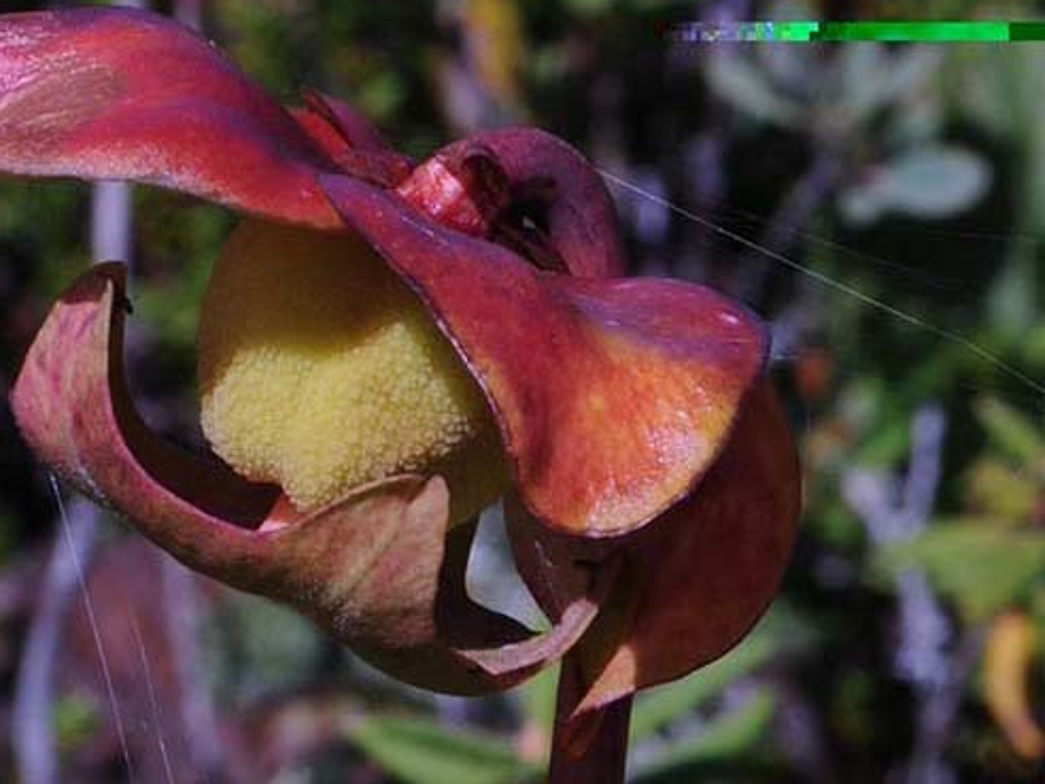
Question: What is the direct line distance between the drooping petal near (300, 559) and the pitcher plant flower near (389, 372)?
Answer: 0.6 in.

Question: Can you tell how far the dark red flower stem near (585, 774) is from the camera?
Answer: 7.8 in.

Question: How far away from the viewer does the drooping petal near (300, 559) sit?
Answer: 7.2 in.

